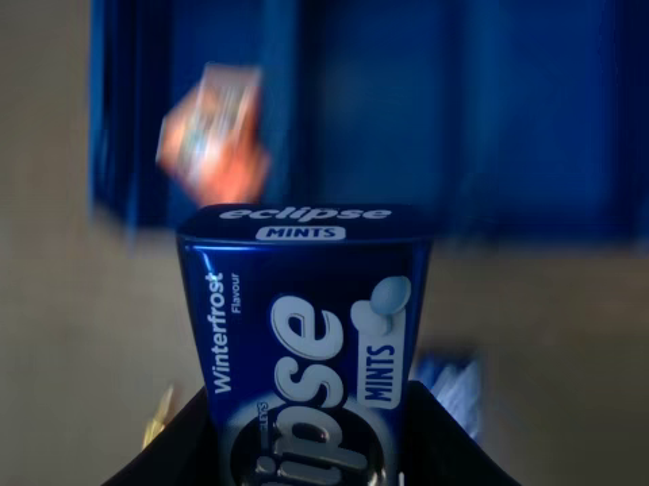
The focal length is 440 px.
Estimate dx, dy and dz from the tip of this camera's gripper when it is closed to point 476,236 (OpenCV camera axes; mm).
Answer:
(95, -35, 179)

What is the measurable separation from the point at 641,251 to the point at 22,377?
42.1 centimetres

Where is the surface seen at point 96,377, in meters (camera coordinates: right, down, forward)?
(-0.158, 0.094, 0.305)

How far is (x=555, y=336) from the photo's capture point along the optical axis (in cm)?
27.4

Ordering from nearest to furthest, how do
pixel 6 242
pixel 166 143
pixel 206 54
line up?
pixel 166 143 → pixel 206 54 → pixel 6 242

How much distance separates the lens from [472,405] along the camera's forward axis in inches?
10.97

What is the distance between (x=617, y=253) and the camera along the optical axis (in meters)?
0.271

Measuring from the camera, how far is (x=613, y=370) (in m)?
0.271

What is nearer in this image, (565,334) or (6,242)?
(565,334)

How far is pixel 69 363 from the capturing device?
12.08 inches

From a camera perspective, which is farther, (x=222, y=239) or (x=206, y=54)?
(x=206, y=54)

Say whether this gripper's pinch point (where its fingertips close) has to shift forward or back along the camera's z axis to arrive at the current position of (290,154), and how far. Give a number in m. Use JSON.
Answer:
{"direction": "forward", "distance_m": 0.163}

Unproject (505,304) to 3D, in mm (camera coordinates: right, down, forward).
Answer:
(113, 39, 278)

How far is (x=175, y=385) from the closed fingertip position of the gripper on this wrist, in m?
0.233

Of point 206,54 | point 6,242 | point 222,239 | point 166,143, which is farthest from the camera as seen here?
point 6,242

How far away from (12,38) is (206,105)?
0.589 feet

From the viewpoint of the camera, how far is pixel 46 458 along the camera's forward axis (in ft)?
1.005

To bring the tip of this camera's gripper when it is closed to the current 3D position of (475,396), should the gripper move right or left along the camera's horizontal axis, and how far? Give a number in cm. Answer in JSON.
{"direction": "right", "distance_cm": 9.5}

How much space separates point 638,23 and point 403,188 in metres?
0.166

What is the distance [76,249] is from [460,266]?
26.1cm

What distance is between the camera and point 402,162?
278mm

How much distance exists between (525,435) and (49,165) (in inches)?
14.44

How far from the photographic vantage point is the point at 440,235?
0.924ft

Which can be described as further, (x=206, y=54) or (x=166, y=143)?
(x=206, y=54)

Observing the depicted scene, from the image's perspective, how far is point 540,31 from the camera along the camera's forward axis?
0.902 feet

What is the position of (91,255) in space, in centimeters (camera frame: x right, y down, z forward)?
(-16.2, 0.9, 30.6)

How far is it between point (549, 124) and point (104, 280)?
31.0 cm
